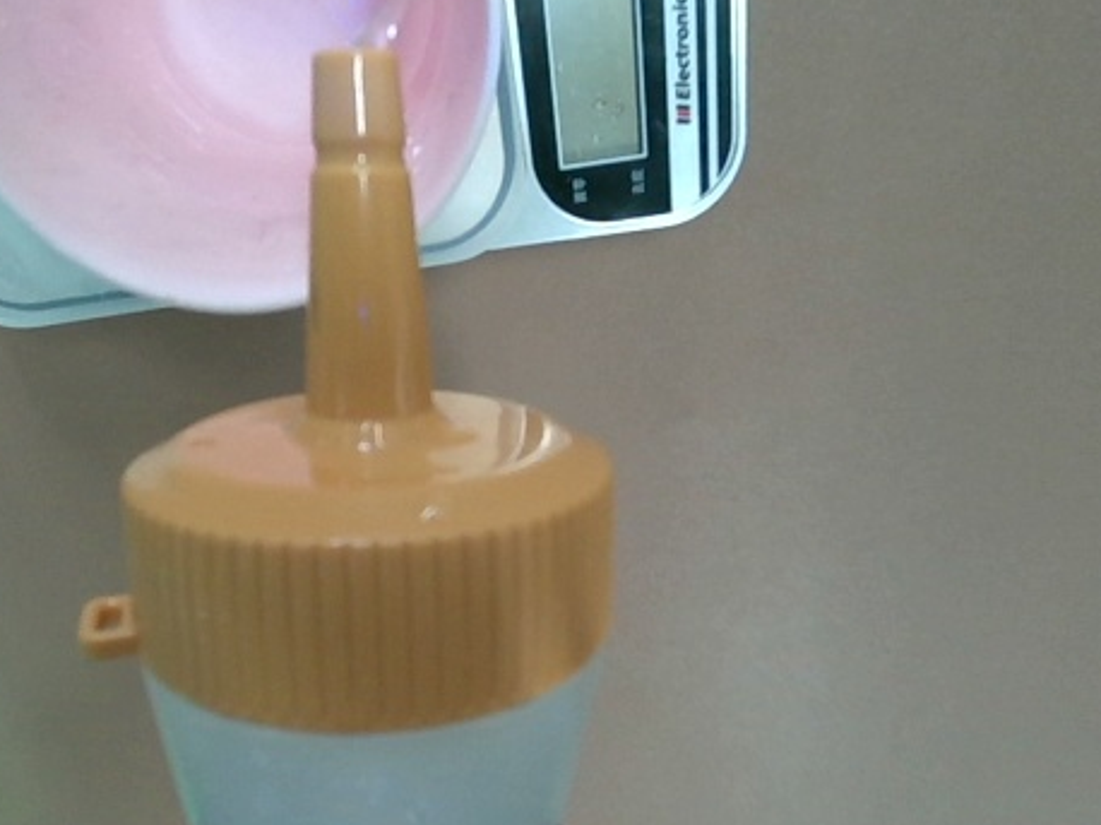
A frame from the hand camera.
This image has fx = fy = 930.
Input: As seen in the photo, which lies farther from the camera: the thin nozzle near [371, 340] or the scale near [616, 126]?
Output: That would be the scale.
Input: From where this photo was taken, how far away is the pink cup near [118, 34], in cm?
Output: Roughly 16.2 centimetres from the viewpoint.
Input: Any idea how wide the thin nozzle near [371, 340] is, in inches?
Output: I'd say 0.6 inches.
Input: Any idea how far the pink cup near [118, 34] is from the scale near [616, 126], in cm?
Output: About 11.4 centimetres.
